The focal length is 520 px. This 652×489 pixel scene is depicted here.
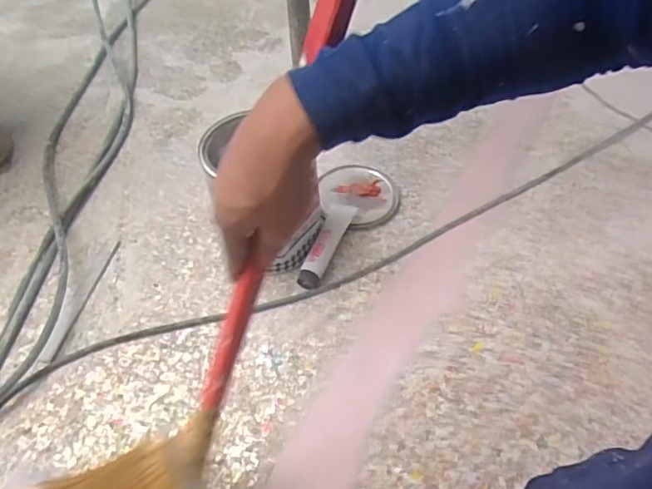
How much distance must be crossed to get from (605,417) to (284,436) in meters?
0.42

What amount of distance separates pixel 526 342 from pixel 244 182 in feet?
1.90

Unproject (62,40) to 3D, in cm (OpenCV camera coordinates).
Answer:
(-67.4, -52.3, 134.0)

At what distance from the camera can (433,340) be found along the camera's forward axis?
0.77 metres

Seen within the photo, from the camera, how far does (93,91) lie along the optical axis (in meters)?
1.20

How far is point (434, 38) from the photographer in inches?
12.07

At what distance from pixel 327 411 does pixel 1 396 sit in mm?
444

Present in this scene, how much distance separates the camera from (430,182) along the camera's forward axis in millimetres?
987

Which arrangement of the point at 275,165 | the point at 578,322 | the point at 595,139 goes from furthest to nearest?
the point at 595,139 → the point at 578,322 → the point at 275,165

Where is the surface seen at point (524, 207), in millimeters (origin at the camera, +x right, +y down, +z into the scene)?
(355, -66, 937)

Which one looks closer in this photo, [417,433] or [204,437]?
[204,437]

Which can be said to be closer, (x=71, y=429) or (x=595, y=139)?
(x=71, y=429)

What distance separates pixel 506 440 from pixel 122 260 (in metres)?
0.65

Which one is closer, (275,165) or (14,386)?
(275,165)

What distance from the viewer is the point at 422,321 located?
2.587ft

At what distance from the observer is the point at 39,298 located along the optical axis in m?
0.83

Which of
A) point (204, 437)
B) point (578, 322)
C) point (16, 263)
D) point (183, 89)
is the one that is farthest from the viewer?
point (183, 89)

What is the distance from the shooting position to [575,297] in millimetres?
811

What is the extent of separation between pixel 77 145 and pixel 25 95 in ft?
0.87

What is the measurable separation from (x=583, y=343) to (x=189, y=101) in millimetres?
925

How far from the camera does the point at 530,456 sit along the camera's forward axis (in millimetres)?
658

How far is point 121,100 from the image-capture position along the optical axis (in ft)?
3.82

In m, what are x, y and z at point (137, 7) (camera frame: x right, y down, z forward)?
(-0.527, -0.662, 1.464)
